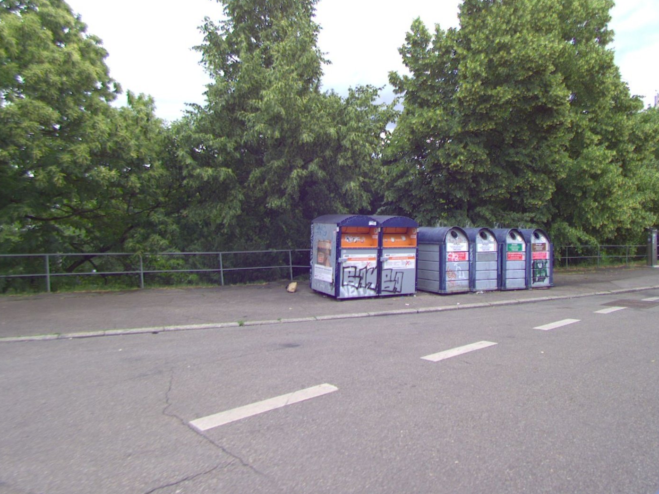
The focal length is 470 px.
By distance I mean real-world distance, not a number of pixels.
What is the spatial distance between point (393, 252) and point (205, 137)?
5.66m

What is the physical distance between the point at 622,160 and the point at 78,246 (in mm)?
21414

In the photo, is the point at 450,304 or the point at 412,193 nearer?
the point at 450,304

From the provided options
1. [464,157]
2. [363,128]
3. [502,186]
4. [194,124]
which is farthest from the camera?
[502,186]

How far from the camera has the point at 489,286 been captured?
41.5 ft

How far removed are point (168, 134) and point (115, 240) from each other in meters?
4.63

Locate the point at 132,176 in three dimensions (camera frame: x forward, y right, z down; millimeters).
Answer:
(11006, -4661, -1596)

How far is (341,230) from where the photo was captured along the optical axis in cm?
1107

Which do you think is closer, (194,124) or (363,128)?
(363,128)

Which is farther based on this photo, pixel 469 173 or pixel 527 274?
pixel 469 173

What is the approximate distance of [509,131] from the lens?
52.9ft

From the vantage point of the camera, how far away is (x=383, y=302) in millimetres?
10727

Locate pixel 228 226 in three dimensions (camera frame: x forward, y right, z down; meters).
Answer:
(12.33, -2.67, -0.53)

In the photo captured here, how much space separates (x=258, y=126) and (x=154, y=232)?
4.02 m

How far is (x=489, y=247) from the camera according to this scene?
12.6 meters

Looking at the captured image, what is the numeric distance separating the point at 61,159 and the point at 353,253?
6.40 meters

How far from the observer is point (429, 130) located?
16.1 meters

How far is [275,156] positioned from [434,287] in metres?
5.55

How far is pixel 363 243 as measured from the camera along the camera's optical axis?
1121 centimetres

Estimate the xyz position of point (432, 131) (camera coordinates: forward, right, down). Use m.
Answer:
(15.81, 3.48, -3.78)

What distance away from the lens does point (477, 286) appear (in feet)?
40.7

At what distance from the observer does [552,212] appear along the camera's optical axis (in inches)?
757

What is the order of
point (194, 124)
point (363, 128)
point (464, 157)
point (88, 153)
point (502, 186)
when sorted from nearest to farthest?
1. point (88, 153)
2. point (363, 128)
3. point (194, 124)
4. point (464, 157)
5. point (502, 186)
